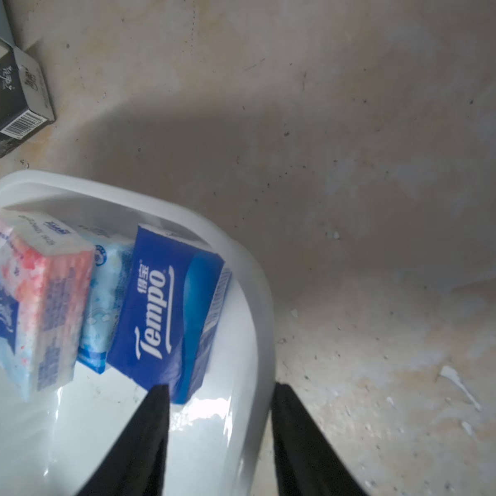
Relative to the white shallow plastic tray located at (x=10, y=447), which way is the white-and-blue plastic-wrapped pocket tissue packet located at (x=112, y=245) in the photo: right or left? right
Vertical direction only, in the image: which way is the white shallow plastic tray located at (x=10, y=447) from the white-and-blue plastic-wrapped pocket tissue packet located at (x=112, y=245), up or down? down
